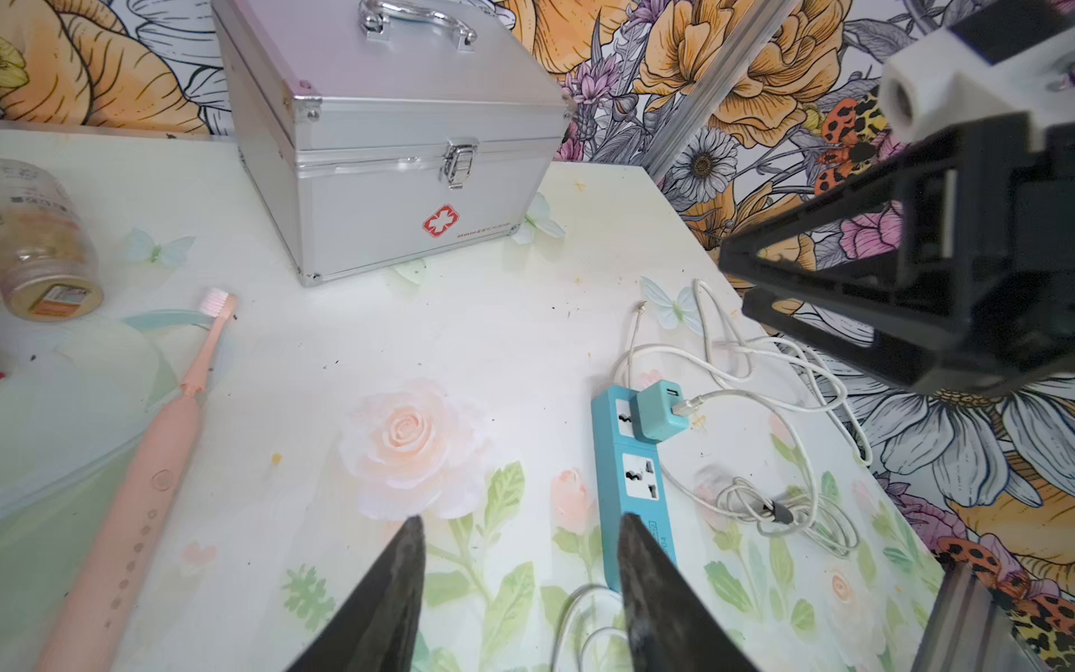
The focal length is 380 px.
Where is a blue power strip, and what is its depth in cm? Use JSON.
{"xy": [629, 465], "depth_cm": 33.6}
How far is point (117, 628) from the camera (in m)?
0.193
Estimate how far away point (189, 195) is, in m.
0.335
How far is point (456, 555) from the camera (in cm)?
27.4
